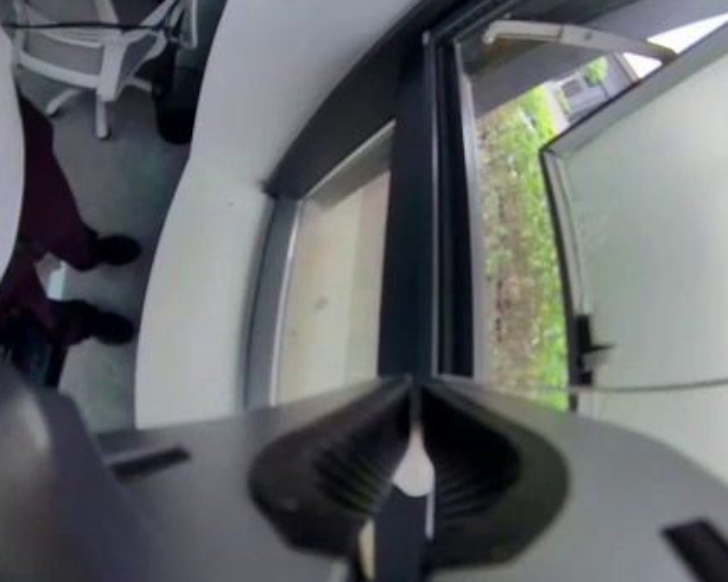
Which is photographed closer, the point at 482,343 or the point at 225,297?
the point at 482,343

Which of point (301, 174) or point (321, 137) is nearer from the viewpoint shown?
point (321, 137)

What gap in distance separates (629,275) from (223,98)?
2.741ft

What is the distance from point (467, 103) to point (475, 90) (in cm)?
22.6

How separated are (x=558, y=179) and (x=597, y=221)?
11.3cm

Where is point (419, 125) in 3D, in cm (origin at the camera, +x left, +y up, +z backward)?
(-5.3, 17.2, -22.6)

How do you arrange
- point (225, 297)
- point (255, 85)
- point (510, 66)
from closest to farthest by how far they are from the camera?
point (510, 66)
point (255, 85)
point (225, 297)

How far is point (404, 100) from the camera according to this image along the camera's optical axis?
272 millimetres

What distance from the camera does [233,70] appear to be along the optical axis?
1.216 feet

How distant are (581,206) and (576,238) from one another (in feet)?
0.211

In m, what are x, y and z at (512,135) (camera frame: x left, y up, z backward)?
(-1.067, 1.137, -1.449)

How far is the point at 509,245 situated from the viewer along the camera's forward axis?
1.403m

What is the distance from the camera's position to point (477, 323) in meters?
0.173

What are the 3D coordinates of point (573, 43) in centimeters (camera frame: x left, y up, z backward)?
(-26.7, 33.0, -17.0)

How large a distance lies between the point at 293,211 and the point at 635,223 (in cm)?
86.0

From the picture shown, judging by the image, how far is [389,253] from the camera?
0.247 m

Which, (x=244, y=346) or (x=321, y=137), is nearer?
(x=321, y=137)

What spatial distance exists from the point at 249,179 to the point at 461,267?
0.791 meters

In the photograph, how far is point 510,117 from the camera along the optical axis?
142.9 cm

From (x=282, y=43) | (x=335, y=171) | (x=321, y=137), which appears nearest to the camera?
(x=282, y=43)

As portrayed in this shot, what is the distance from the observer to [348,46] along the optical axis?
1.036ft

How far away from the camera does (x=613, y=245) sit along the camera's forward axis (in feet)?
0.918

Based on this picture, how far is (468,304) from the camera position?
176 mm
